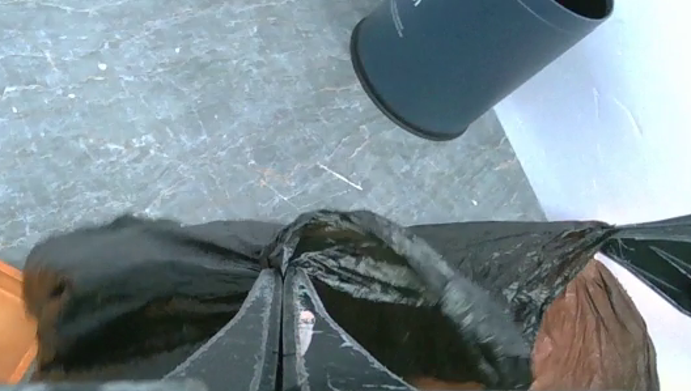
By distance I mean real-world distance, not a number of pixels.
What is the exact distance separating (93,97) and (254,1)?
294 mm

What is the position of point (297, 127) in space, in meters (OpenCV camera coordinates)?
(-0.062, -0.086, 0.715)

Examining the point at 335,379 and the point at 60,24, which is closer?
the point at 335,379

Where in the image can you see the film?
[160,287]

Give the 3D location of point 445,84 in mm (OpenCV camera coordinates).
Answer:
(128, -145, 760)

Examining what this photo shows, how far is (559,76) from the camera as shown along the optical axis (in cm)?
92.6

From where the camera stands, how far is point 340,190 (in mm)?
708

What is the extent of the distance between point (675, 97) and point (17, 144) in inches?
32.09

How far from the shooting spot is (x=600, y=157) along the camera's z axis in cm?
89.0

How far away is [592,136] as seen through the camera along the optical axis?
2.941 ft

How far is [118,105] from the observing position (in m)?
0.59

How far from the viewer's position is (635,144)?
85.0 cm

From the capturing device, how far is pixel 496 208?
0.86 m

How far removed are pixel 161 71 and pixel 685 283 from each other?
540 mm

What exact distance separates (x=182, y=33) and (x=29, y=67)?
191mm

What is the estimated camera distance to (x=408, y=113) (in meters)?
0.81

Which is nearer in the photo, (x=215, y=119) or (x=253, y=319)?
(x=253, y=319)

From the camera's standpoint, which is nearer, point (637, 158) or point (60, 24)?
point (60, 24)
